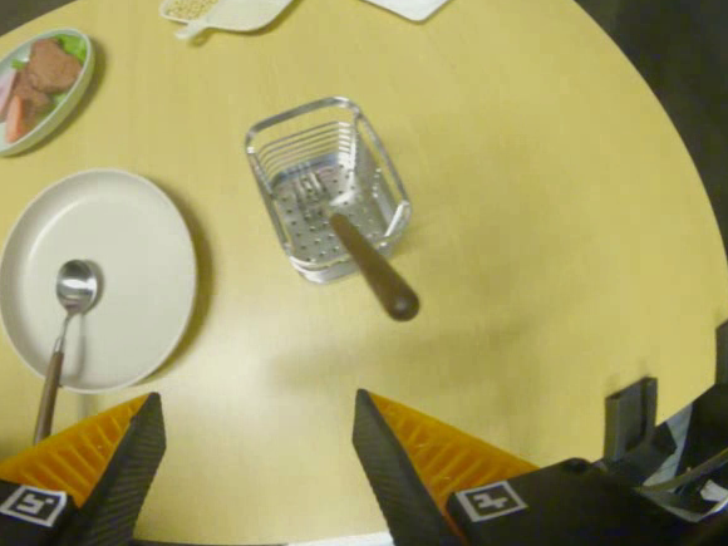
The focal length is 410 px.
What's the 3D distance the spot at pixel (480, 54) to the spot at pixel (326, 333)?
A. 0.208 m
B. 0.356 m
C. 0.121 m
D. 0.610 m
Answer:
B
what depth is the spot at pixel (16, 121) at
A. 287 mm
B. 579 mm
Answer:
A
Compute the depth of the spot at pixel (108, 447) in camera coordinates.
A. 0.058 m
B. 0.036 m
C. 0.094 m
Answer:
C
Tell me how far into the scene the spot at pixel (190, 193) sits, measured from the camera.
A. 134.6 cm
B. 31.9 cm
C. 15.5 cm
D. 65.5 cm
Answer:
B
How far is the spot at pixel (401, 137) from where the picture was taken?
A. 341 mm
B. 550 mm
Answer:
A
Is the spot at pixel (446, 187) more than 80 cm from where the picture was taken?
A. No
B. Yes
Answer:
A
